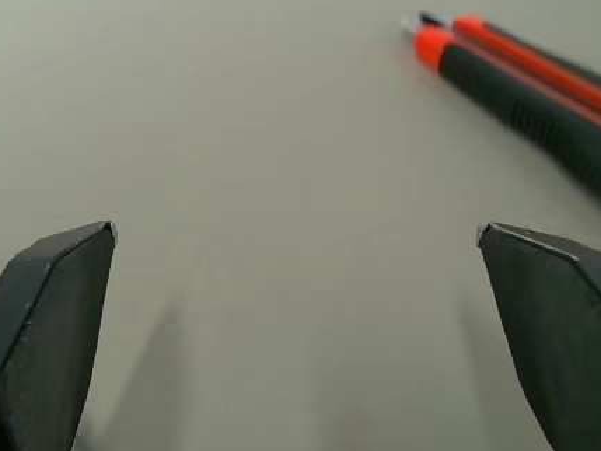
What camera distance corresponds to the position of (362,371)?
0.12 m

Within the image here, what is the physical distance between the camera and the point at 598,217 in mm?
154

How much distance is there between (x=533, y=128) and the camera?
0.18 metres

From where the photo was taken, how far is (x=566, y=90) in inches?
7.02

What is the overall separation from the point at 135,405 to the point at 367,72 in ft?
0.48

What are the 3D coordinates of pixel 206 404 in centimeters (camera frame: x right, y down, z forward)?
(-2.0, 3.8, 11.7)

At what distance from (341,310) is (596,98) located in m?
0.10

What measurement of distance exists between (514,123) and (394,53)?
58 mm

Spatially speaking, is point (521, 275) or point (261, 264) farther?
point (261, 264)

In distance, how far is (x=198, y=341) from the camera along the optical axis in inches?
5.00

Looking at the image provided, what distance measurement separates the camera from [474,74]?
0.19 meters

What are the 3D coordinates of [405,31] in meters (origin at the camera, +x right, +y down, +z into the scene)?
(0.042, -0.079, 0.228)

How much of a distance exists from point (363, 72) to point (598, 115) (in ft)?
0.26

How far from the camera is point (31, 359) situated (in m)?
0.06

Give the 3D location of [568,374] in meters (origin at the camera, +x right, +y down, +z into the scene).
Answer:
(0.036, 0.020, 0.079)

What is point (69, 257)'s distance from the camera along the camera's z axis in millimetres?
78

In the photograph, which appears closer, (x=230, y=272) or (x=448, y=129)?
(x=230, y=272)

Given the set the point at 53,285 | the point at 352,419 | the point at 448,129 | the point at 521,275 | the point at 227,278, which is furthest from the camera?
the point at 448,129

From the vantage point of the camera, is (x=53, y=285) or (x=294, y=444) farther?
(x=294, y=444)

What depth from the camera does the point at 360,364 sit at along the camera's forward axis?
12.2 cm

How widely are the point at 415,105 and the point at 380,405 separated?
0.11m

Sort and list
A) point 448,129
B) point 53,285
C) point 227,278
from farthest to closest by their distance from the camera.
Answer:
point 448,129 > point 227,278 > point 53,285

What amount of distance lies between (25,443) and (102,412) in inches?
2.19
